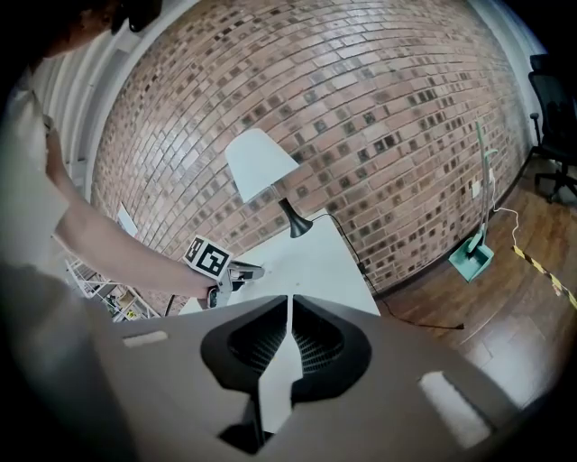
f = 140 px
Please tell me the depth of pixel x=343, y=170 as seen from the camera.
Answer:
50 centimeters
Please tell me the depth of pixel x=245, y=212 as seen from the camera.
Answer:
61 centimeters
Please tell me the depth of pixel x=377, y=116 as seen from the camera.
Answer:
39 centimeters
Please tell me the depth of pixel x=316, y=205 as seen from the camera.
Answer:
57 centimeters
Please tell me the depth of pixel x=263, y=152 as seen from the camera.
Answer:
33 centimeters
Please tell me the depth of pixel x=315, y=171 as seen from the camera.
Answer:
51 centimeters
